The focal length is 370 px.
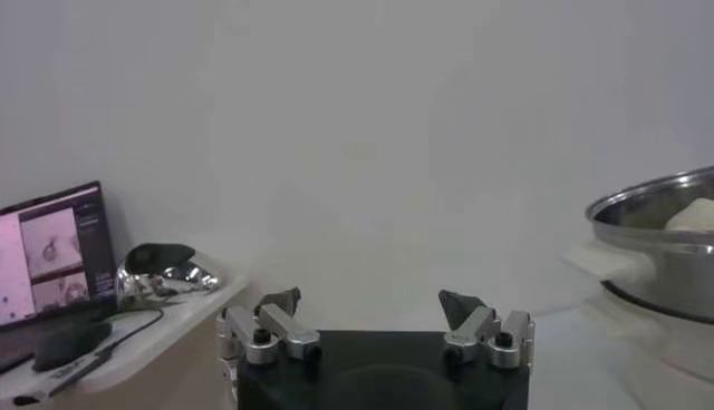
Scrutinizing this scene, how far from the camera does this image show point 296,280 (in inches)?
28.28

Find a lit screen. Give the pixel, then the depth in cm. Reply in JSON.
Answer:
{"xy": [49, 251], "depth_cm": 73.7}

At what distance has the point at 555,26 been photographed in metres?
0.603

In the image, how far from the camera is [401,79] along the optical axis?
64.7 cm

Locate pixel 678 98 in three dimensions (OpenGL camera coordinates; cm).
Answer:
(51.8, 17.5, -58.8)

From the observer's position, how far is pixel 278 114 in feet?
2.242

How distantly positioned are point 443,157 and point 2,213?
906 millimetres

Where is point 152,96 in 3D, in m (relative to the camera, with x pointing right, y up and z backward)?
(-0.403, 0.215, -0.710)

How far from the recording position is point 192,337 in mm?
768

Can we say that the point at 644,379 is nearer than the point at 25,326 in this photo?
Yes

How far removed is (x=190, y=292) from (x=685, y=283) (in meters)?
0.683

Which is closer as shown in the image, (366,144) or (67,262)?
(366,144)

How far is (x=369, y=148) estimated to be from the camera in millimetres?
668

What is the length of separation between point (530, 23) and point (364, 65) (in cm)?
28.6

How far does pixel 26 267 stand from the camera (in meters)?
0.746

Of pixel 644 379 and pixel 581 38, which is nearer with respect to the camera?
pixel 644 379

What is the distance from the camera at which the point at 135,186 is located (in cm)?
73.9

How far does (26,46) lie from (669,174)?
122.0 cm
